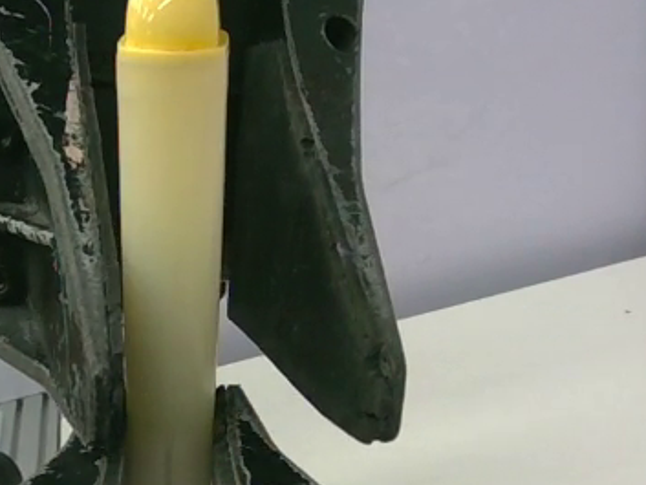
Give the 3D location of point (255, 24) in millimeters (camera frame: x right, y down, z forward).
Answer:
(-14, -43, 162)

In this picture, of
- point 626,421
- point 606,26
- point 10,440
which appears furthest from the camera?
point 606,26

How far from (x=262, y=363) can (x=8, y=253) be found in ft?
2.29

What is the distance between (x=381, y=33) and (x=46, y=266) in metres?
0.70

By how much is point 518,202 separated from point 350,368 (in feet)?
2.71

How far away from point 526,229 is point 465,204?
0.08 meters

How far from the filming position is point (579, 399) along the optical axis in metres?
0.72

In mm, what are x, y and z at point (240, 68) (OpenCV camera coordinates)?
(-17, -35, 163)

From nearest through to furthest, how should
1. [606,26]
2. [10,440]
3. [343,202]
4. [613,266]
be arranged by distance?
[343,202] < [10,440] < [606,26] < [613,266]

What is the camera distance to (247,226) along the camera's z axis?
16.0 centimetres

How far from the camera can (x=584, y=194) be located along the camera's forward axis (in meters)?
0.94

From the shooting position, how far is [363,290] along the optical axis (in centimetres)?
12.3

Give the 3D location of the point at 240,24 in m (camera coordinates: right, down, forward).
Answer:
(-0.017, -0.044, 0.165)

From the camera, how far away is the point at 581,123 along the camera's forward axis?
90.4 centimetres

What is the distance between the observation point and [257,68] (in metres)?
0.16

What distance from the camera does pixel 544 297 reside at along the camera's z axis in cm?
89.0

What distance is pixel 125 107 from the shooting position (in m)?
0.10

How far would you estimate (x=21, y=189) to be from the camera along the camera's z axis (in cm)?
15.3

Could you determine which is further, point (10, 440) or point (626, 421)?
point (10, 440)

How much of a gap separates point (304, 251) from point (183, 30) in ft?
0.16

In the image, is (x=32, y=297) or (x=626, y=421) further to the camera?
(x=626, y=421)

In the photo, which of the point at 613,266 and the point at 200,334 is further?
the point at 613,266

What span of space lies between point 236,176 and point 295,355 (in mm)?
45
